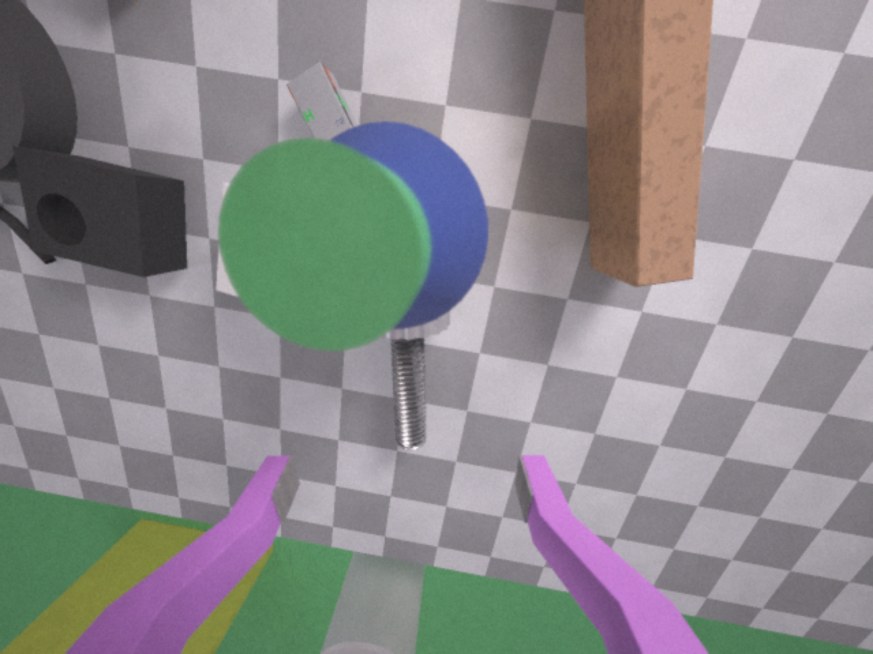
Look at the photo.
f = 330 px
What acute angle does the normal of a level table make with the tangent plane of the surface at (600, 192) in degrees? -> 0 deg
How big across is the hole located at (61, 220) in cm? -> 2.6 cm
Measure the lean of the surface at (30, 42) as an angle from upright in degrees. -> 0 deg
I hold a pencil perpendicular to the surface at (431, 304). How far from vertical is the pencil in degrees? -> 64 deg
